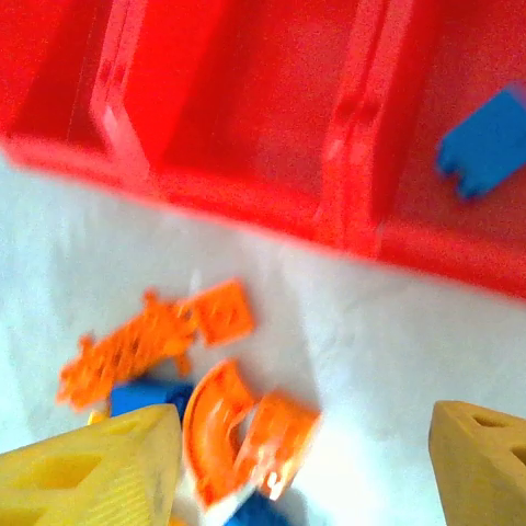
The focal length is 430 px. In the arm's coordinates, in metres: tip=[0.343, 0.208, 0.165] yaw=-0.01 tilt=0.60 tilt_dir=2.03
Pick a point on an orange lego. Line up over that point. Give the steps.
Orange lego: pixel (274, 448)
Where the gripper would land: (386, 345)
Error right in the picture ≈ -0.059 m
Error up in the picture ≈ -0.056 m
Picture right, in the arm's axes = (cos(yaw), sin(yaw)) = (cos(-0.01), sin(-0.01)) = (1.000, -0.010)
Picture up, in the arm's axes = (-sin(yaw), cos(yaw)) = (0.010, 1.000)
Move = error right · picture right + error up · picture up = -0.059 · (1.000, -0.010) + (-0.056) · (0.010, 1.000) = (-0.060, -0.055) m
New position = tip + move = (0.343, 0.208) + (-0.060, -0.055) = (0.283, 0.153) m
Length of the move = √((-0.060)² + (-0.055)²) = 0.081 m
Lined up before moving (within 0.02 m)? 0.081 ≥ 0.02, so no
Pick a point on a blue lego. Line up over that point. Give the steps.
Blue lego: pixel (503, 136)
Where the gripper would land: (386, 345)
Error right in the picture ≈ 0.058 m
Error up in the picture ≈ 0.096 m
Picture right, in the arm's axes = (cos(yaw), sin(yaw)) = (cos(-0.01), sin(-0.01)) = (1.000, -0.010)
Picture up, in the arm's axes = (-sin(yaw), cos(yaw)) = (0.010, 1.000)
Move = error right · picture right + error up · picture up = 0.058 · (1.000, -0.010) + 0.096 · (0.010, 1.000) = (0.059, 0.095) m
New position = tip + move = (0.343, 0.208) + (0.059, 0.095) = (0.402, 0.303) m
Length of the move = √(0.059² + 0.095²) = 0.112 m
Lined up before moving (within 0.02 m)? 0.112 ≥ 0.02, so no
